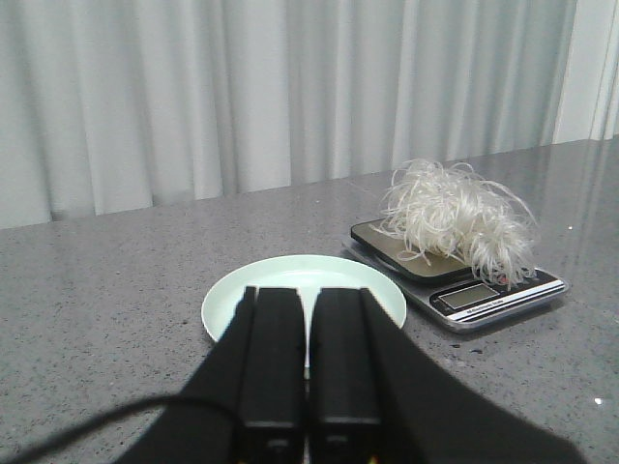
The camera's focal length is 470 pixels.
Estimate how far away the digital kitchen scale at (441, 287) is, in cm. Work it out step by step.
Actual span ≈ 18.3 cm
Edges: (353, 256), (528, 310)
Span in the image = √((528 - 353)² + (310 - 256)²) = 183 px
Distance from the camera = focal length · actual span / span in the image = 470 · 18.3 / 183 = 47.0 cm
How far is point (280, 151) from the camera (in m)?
0.807
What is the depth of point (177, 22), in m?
0.678
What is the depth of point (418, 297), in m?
0.437
